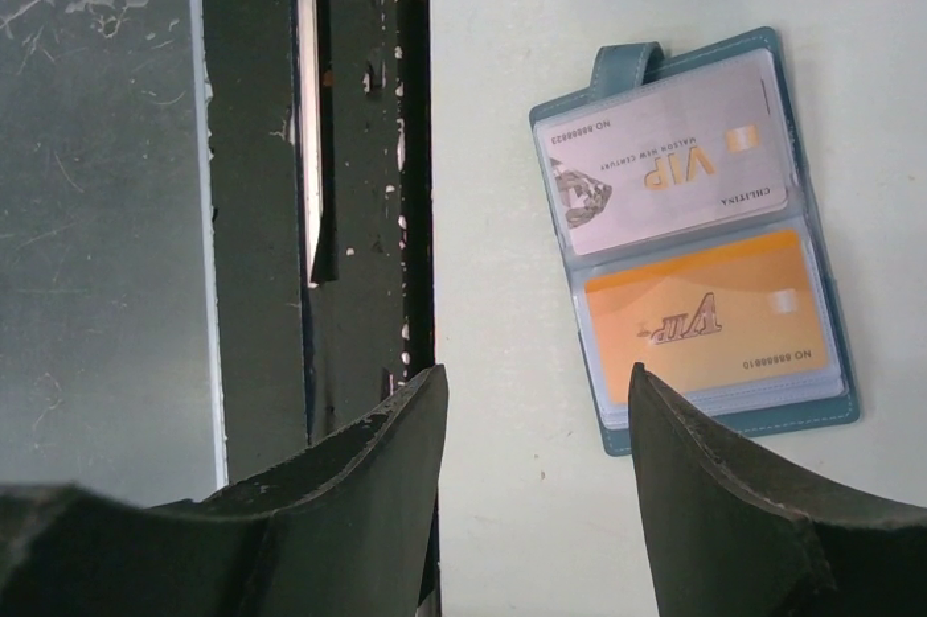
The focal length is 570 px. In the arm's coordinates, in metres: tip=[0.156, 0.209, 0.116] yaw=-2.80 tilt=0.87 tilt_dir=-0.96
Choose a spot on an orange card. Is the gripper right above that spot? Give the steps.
Orange card: at (706, 313)
Where the gripper would land: (606, 343)
Gap right in the picture: about 0.040 m
Gap up in the picture: about 0.013 m
Picture right, in the arm's axes = (cos(yaw), sin(yaw)) = (cos(-2.80), sin(-2.80)) = (-0.942, -0.335)
Picture up, in the arm's axes = (-sin(yaw), cos(yaw)) = (0.335, -0.942)
Move = gap right * picture right + gap up * picture up = 0.040 * (-0.942, -0.335) + 0.013 * (0.335, -0.942) = (-0.033, -0.026) m
Target = tip + move = (0.156, 0.209) + (-0.033, -0.026) = (0.123, 0.183) m
Distance to move = sqrt((-0.033)^2 + (-0.026)^2) = 0.042 m
Lined up (within 0.02 m)? 0.042 >= 0.02, so no
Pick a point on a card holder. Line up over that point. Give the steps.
Card holder: at (683, 205)
Where the gripper would land: (606, 343)
Gap right in the picture: about 0.031 m
Gap up in the picture: about 0.056 m
Picture right, in the arm's axes = (cos(yaw), sin(yaw)) = (cos(-2.80), sin(-2.80)) = (-0.942, -0.335)
Picture up, in the arm's axes = (-sin(yaw), cos(yaw)) = (0.335, -0.942)
Move = gap right * picture right + gap up * picture up = 0.031 * (-0.942, -0.335) + 0.056 * (0.335, -0.942) = (-0.010, -0.063) m
Target = tip + move = (0.156, 0.209) + (-0.010, -0.063) = (0.146, 0.146) m
Distance to move = sqrt((-0.010)^2 + (-0.063)^2) = 0.064 m
Already lined up (within 0.02 m)? 0.064 >= 0.02, so no
